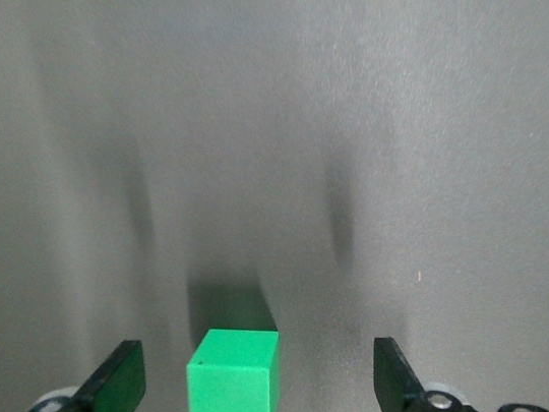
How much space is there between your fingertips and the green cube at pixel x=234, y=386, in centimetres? I estimate 1.4 cm.
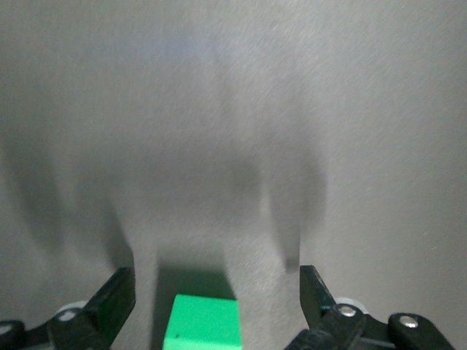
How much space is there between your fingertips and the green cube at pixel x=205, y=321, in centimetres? I estimate 2.8 cm.
